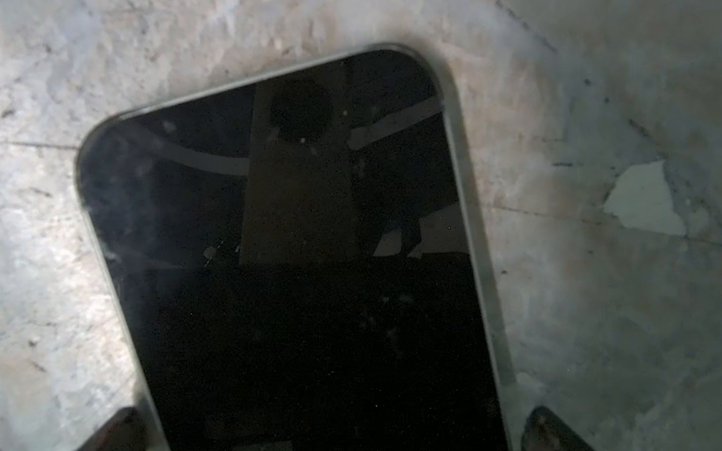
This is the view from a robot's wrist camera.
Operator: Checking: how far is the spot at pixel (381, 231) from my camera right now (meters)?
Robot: 0.088 m
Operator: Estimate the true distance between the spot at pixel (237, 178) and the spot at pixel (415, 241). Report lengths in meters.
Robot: 0.037 m
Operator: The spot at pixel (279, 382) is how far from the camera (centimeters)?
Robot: 9.4 cm
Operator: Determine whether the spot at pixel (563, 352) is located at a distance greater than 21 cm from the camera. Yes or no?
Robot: no
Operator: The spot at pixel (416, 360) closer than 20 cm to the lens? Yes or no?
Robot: yes
